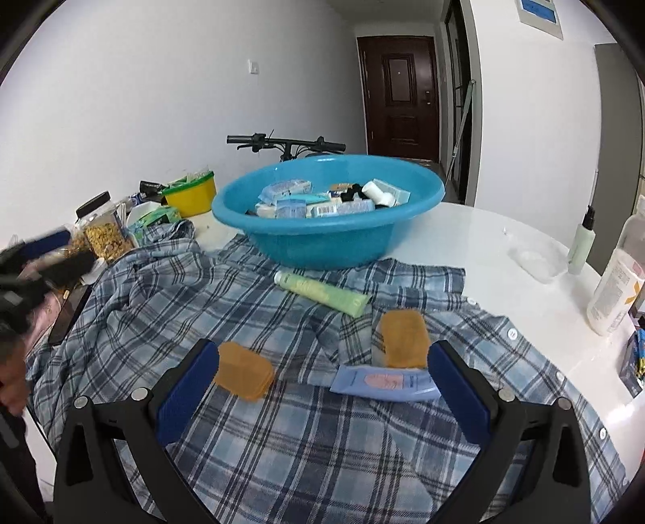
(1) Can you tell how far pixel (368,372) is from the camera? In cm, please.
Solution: 19.2 centimetres or so.
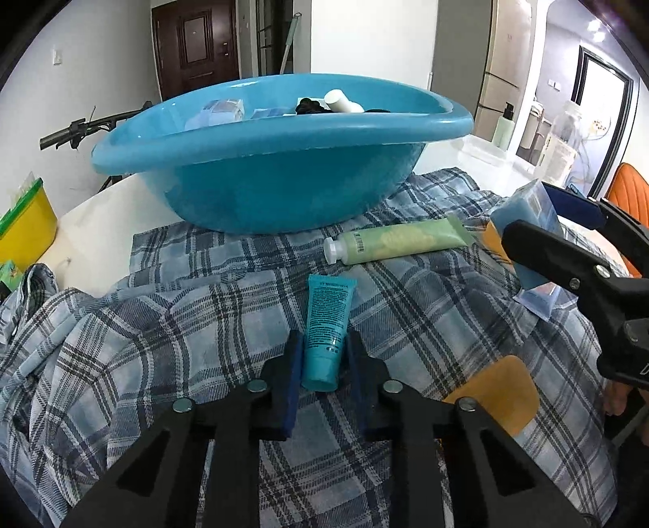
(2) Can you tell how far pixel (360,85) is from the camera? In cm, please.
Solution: 27.2 centimetres or so.
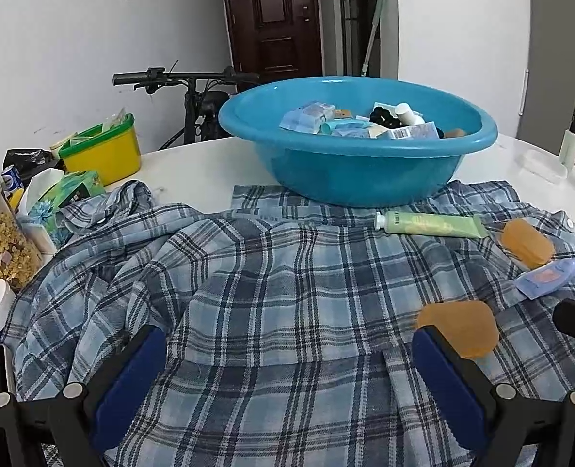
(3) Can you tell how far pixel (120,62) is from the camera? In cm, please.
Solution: 93.7 centimetres or so.
